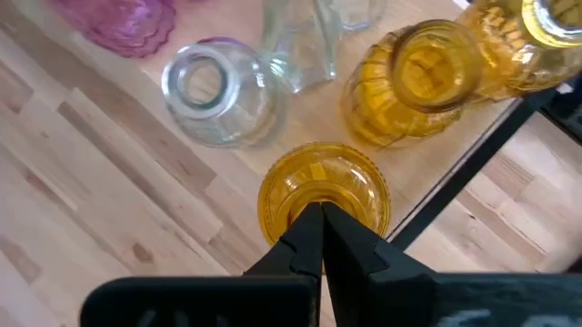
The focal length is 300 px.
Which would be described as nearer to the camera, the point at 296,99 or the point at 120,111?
the point at 296,99

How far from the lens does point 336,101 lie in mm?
225

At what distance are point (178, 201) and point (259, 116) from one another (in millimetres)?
278

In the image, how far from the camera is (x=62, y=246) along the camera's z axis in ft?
1.333

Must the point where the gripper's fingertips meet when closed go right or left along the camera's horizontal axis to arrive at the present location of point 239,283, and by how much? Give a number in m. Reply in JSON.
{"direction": "left", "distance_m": 0.017}

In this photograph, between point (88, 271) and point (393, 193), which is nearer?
point (393, 193)

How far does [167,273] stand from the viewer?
1.295ft

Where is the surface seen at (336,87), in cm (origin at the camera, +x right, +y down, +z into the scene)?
(3.1, -5.8, 22.5)

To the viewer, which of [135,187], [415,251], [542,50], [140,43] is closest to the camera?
[542,50]

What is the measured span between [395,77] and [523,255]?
0.367 meters

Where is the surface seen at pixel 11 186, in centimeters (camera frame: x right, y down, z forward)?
(-40.1, 3.2, 41.0)

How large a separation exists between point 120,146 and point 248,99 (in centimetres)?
32.6

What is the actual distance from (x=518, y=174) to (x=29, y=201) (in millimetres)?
647

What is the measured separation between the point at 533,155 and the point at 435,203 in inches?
9.71

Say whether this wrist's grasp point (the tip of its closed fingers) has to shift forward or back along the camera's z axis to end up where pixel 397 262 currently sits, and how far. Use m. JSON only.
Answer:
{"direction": "back", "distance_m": 0.047}

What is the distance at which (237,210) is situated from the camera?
1.259ft

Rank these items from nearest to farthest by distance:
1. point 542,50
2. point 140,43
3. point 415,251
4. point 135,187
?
point 542,50 < point 140,43 < point 415,251 < point 135,187

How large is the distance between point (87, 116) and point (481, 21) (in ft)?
1.488

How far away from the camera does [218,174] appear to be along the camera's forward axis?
15.14 inches

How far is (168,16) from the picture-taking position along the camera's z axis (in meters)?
0.227

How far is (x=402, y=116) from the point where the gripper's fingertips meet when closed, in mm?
57

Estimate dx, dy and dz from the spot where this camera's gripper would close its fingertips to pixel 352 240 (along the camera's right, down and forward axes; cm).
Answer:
(0.4, 0.1, -3.5)

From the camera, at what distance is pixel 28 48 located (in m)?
0.402

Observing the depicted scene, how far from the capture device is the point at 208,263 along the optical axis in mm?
389

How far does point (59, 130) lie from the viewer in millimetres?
402

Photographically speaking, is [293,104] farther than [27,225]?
No

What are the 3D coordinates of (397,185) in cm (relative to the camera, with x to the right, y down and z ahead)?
(7.6, 1.6, 22.1)
